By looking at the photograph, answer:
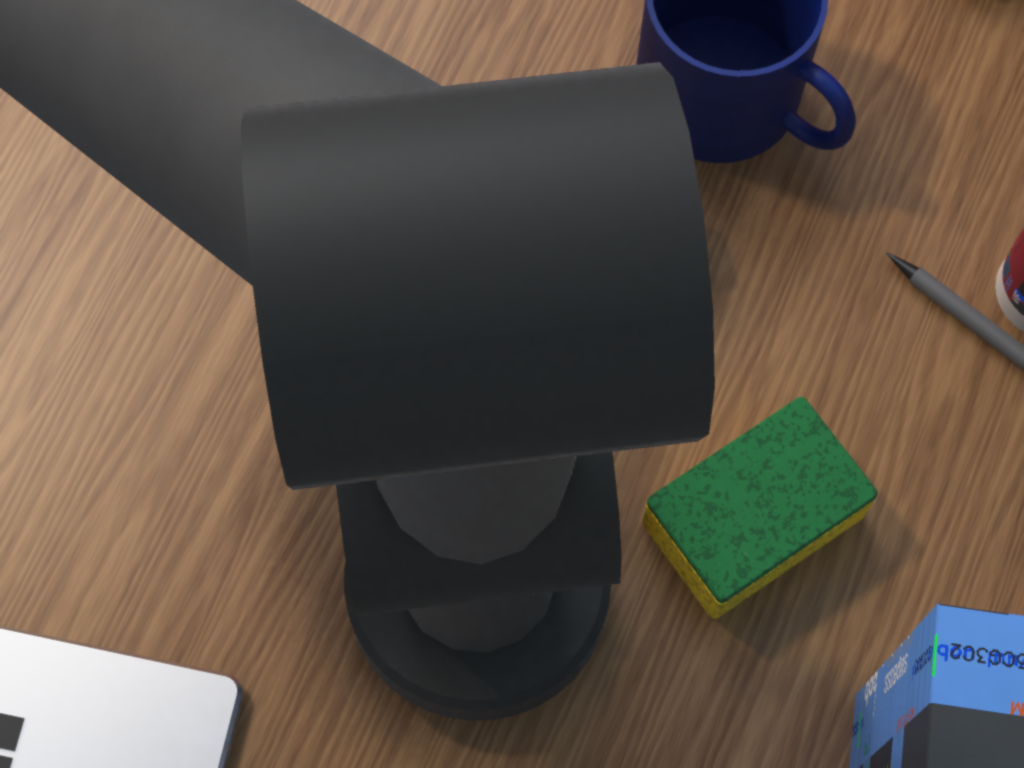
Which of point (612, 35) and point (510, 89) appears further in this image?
point (612, 35)

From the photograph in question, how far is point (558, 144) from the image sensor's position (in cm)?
45.8

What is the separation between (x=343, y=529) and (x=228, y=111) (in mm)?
252

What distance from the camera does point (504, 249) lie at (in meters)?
0.450

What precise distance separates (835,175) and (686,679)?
28.1 cm

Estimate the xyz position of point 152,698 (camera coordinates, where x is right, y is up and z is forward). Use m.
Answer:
(-0.170, -0.148, 0.929)

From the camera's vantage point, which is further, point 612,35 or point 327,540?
point 612,35

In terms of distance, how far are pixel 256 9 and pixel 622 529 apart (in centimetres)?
47.6

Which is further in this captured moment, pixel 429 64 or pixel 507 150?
pixel 429 64

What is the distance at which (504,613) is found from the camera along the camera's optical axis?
0.852m

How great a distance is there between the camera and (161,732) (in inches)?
36.35

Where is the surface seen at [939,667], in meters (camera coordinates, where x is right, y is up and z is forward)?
(0.164, -0.109, 0.757)

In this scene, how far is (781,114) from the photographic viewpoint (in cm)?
100.7

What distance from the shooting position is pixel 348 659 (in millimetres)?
948

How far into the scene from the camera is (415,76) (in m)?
0.521

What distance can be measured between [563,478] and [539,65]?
0.451m

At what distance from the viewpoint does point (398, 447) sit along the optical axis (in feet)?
1.545

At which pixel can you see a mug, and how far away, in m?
(748, 98), 0.971 m
